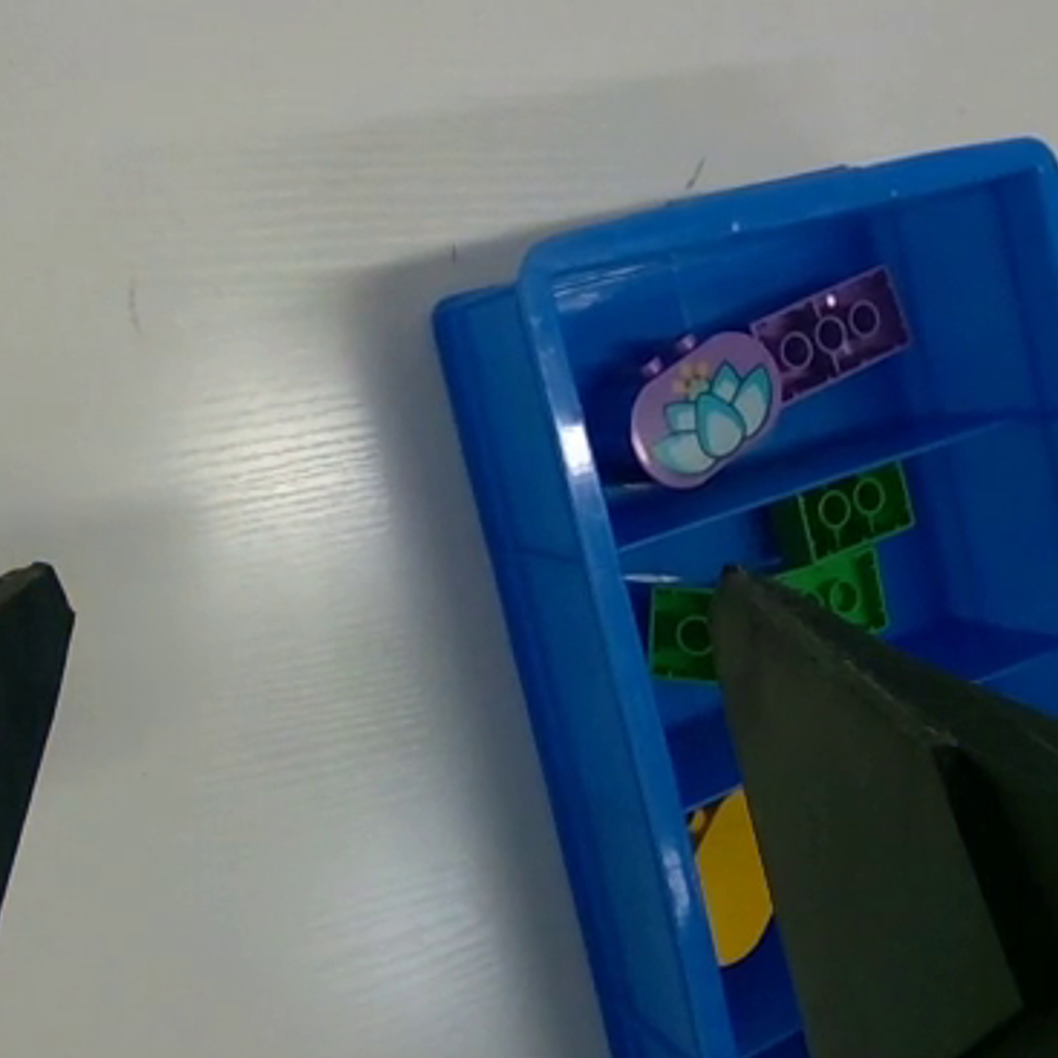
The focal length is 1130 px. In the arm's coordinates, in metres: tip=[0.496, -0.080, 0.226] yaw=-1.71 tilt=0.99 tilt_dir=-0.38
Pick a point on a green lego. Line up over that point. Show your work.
Green lego: at (863, 508)
Spot straight below the gripper: (180, 561)
Offset right in the picture ≈ 0.237 m
Offset up in the picture ≈ 0.014 m
Picture right, in the arm's axes = (cos(yaw), sin(yaw)) = (cos(-1.71), sin(-1.71)) = (-0.139, -0.990)
Picture up, in the arm's axes = (-sin(yaw), cos(yaw)) = (0.990, -0.139)
Move = offset right * picture right + offset up * picture up = 0.237 * (-0.139, -0.990) + 0.014 * (0.990, -0.139) = (-0.019, -0.237) m
Goal = tip + move = (0.496, -0.080) + (-0.019, -0.237) = (0.477, -0.317) m
Distance to move = sqrt((-0.019)^2 + (-0.237)^2) = 0.238 m
Lined up already (within 0.02 m)? 0.238 >= 0.02, so no
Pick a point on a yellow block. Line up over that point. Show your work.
Yellow block: at (733, 880)
Spot straight below the gripper: (180, 561)
Offset right in the picture ≈ 0.176 m
Offset up in the picture ≈ -0.109 m
Picture right, in the arm's axes = (cos(yaw), sin(yaw)) = (cos(-1.71), sin(-1.71)) = (-0.139, -0.990)
Picture up, in the arm's axes = (-sin(yaw), cos(yaw)) = (0.990, -0.139)
Move = offset right * picture right + offset up * picture up = 0.176 * (-0.139, -0.990) + (-0.109) * (0.990, -0.139) = (-0.132, -0.159) m
Goal = tip + move = (0.496, -0.080) + (-0.132, -0.159) = (0.364, -0.239) m
Distance to move = sqrt((-0.132)^2 + (-0.159)^2) = 0.207 m
Lined up already (within 0.02 m)? 0.207 >= 0.02, so no
